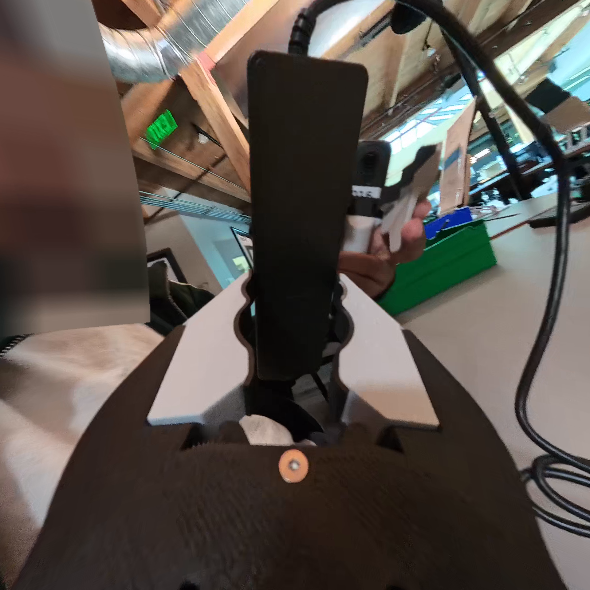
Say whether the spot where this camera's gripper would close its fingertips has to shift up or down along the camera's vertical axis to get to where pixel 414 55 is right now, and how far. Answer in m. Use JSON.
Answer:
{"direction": "up", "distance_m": 4.367}

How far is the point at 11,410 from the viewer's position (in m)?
0.181

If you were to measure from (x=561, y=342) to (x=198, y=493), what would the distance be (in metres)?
0.344

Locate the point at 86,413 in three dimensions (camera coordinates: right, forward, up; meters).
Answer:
(-0.168, 0.199, -0.095)

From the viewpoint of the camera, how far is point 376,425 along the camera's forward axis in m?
0.064

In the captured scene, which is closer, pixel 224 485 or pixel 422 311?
pixel 224 485

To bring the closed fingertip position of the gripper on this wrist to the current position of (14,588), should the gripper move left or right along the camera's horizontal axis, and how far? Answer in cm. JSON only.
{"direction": "left", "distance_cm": 4.4}

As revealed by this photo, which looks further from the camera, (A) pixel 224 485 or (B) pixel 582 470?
(B) pixel 582 470

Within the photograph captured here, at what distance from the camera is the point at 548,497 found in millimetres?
139

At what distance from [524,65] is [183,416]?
26.919 feet

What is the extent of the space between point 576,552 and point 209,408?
193mm

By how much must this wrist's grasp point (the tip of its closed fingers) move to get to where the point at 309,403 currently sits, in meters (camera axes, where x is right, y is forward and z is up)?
(0.035, 0.461, -0.282)

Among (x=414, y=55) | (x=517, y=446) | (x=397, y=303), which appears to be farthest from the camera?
(x=414, y=55)

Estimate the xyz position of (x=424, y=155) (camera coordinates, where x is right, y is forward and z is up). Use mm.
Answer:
(78, 148, 83)

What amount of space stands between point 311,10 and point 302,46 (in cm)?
1.1

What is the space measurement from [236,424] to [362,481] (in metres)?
0.031

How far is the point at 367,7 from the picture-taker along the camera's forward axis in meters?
1.890

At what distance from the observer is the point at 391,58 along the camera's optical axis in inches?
167.48

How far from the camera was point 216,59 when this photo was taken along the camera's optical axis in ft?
7.017

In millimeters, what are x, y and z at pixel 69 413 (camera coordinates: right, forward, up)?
(-177, 194, -93)

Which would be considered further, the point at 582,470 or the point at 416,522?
the point at 582,470

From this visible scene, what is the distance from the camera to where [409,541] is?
0.041 meters

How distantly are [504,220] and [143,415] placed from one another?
3.859 feet

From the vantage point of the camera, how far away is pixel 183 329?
0.295 feet

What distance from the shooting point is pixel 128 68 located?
63.96 inches

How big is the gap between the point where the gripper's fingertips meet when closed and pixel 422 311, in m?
0.438

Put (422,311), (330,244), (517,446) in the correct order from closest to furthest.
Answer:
(330,244)
(517,446)
(422,311)
